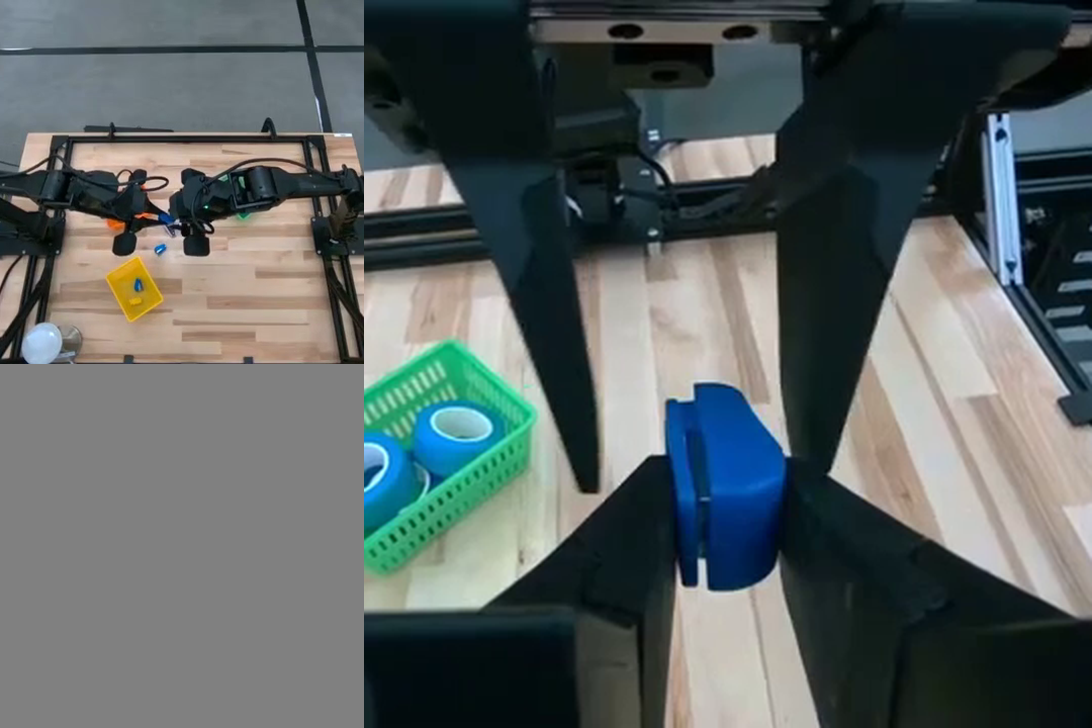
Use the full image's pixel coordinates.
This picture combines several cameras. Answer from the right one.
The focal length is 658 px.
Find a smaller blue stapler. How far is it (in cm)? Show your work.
Pixel: (720, 486)
Opposite edges: (672, 487), (783, 487)
Apparent size = 783 - 672 = 111 px
True size ≈ 1.6 cm
Distance from the camera = focal length * true size / apparent size = 658 * 1.6 / 111 = 9.5 cm
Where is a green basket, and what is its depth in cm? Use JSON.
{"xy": [397, 470], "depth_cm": 42.7}
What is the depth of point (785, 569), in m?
0.096
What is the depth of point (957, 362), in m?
0.533
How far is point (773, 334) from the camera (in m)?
0.563
